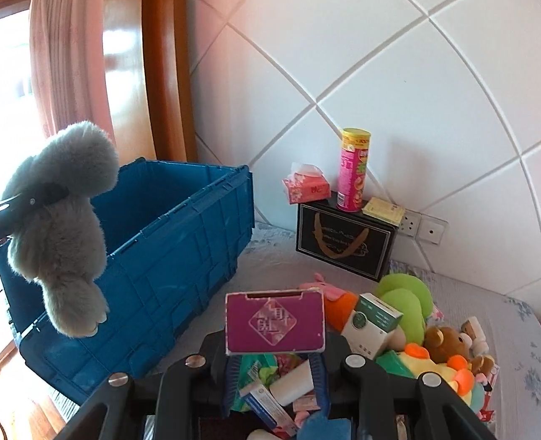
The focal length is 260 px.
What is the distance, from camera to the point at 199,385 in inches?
2.54

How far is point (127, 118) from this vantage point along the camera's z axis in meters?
0.85

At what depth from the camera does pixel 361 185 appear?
2.006 feet

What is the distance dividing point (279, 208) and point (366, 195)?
0.31 meters

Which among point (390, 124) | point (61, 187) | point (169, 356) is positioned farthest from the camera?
point (390, 124)

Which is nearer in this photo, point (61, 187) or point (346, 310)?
point (61, 187)

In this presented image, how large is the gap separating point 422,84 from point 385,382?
0.69 m

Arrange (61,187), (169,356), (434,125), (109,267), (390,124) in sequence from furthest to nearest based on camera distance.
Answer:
(390,124) → (434,125) → (169,356) → (109,267) → (61,187)

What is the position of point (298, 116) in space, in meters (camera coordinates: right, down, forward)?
(0.082, -0.309, 0.718)

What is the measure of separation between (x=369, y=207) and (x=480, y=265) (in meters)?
0.43

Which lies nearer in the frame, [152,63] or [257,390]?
[257,390]

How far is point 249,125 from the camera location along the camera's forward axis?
0.81 meters

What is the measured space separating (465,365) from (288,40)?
0.86 meters

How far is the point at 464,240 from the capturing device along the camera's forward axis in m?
0.61

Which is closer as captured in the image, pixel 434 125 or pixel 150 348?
pixel 150 348

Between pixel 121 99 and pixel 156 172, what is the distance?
0.43 m

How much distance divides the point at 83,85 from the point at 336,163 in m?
1.58

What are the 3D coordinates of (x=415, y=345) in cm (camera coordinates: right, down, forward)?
(22.7, 18.8, 31.7)

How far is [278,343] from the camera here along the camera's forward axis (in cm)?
7.0

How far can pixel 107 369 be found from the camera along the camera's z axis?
28.5cm

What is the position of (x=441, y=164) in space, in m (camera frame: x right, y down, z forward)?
(0.451, -0.160, 0.566)

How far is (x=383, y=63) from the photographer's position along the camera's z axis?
1.720ft

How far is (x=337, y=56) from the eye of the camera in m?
0.57
